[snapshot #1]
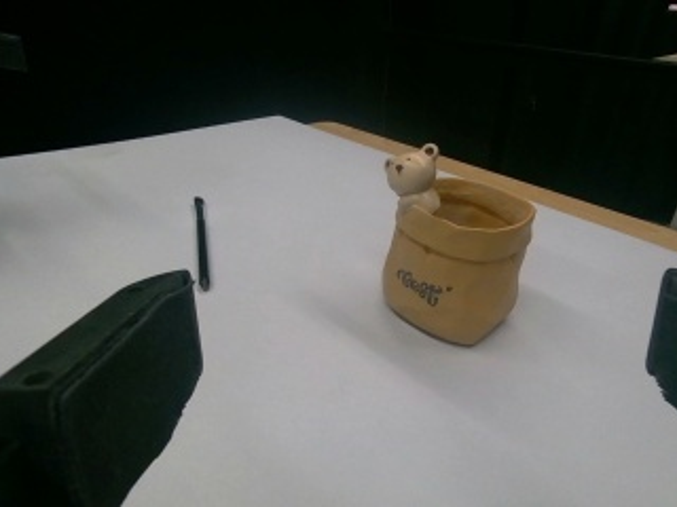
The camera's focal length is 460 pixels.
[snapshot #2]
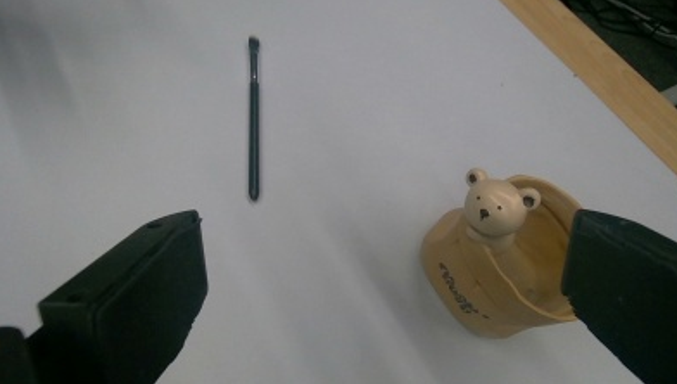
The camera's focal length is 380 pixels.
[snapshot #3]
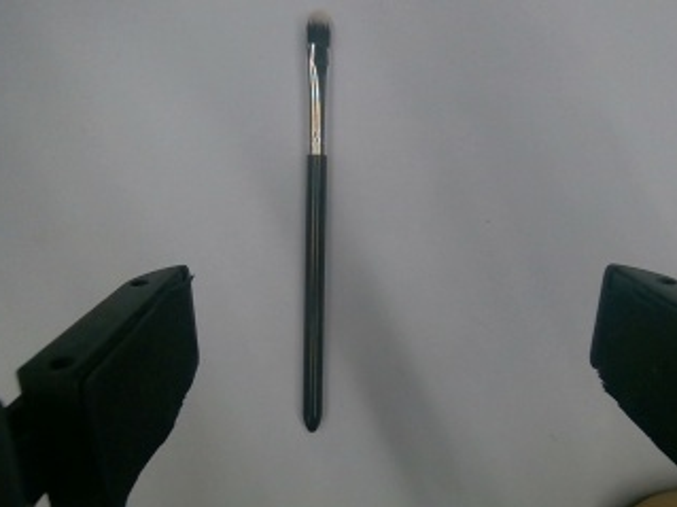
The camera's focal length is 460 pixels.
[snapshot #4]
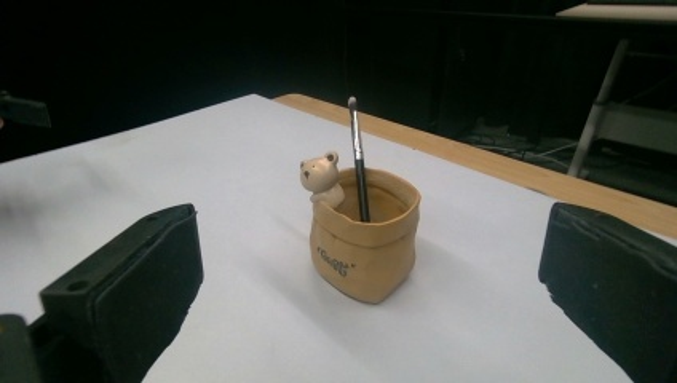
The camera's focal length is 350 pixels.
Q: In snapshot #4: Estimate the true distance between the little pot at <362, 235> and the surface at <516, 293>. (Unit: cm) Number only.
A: 13.6
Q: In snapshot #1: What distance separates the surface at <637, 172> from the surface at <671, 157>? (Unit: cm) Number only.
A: 13.5
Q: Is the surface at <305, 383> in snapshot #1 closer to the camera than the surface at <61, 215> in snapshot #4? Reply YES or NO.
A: YES
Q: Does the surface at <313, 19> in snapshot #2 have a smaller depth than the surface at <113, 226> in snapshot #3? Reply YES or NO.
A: NO
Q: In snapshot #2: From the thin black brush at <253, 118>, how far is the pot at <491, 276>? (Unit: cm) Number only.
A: 20.2
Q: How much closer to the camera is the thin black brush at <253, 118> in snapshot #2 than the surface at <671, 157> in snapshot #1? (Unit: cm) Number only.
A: 142.5
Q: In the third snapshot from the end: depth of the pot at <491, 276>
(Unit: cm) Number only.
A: 18.1
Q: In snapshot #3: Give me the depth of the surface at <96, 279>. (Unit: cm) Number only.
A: 17.4
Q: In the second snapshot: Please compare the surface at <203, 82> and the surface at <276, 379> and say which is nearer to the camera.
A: surface at <276, 379>
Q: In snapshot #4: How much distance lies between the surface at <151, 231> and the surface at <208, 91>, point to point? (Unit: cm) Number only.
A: 103.5
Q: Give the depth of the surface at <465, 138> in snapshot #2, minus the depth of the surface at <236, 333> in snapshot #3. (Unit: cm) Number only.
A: 13.2
